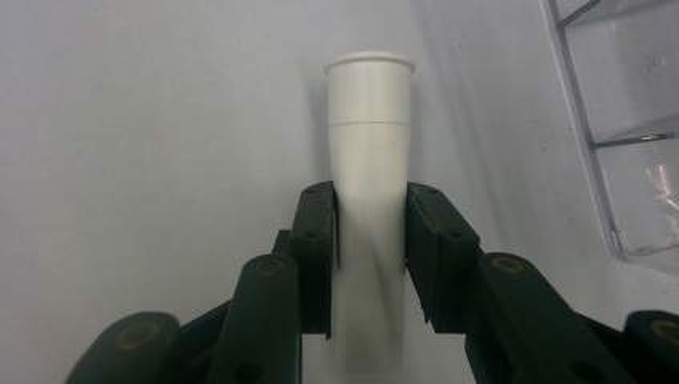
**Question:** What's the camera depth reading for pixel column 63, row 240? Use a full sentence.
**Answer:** Pixel column 63, row 240 lies at roughly 11.4 cm from the camera.

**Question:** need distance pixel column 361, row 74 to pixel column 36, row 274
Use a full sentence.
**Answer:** The actual distance between pixel column 361, row 74 and pixel column 36, row 274 is close to 12.4 cm.

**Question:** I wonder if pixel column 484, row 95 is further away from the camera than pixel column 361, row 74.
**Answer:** Yes

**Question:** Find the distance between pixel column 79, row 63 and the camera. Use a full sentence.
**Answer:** Pixel column 79, row 63 appears at a camera distance of 11.2 cm.

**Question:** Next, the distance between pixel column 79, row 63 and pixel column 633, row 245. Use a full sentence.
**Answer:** The actual distance between pixel column 79, row 63 and pixel column 633, row 245 is close to 19.3 cm.

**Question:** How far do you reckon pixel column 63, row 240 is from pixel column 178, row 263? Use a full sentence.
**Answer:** Measured in 3D, the distance from pixel column 63, row 240 to pixel column 178, row 263 is 3.9 cm.

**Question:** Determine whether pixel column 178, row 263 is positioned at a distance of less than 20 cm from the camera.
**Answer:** Yes

